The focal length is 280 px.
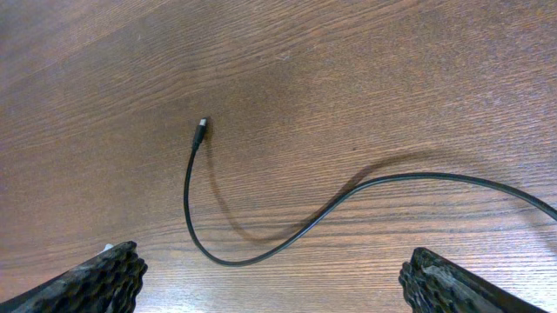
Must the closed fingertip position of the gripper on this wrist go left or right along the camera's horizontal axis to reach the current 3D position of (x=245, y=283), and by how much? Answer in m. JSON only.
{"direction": "left", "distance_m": 0.029}

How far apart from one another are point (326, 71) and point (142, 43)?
22.0cm

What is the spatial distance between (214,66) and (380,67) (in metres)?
0.16

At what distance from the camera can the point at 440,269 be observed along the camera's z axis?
0.08 m

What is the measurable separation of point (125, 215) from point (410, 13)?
35.2cm

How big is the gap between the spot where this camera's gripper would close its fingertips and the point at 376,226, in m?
0.16

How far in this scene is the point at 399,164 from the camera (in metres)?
0.22

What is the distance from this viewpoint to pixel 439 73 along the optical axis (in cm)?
21.1

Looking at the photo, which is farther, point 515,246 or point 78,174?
point 78,174

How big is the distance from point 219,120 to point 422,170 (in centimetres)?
18.7

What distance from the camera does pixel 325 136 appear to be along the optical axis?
0.798ft

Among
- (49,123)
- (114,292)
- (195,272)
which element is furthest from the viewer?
(49,123)

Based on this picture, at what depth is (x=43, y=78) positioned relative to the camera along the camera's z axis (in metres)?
0.39

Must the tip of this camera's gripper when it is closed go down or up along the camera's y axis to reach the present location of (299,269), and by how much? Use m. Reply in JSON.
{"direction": "down", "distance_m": 0.067}

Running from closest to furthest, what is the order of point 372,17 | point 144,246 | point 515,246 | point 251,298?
point 515,246 → point 372,17 → point 251,298 → point 144,246

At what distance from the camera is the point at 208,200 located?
0.938 ft

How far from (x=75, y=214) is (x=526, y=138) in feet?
1.55

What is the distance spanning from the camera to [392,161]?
223mm

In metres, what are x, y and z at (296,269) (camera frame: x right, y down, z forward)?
(0.018, 0.101, 0.251)

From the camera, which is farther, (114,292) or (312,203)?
(312,203)

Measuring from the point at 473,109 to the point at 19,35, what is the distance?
576 mm

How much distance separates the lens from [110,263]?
0.08 m

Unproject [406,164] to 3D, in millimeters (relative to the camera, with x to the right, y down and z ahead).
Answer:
(102, 7, 219)

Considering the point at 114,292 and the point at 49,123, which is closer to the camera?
the point at 114,292

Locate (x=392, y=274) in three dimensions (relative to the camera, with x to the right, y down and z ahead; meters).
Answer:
(0.092, 0.094, 0.222)

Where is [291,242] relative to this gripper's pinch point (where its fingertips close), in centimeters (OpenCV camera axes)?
(1.3, 4.1, 15.4)

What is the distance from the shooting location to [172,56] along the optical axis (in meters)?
0.31
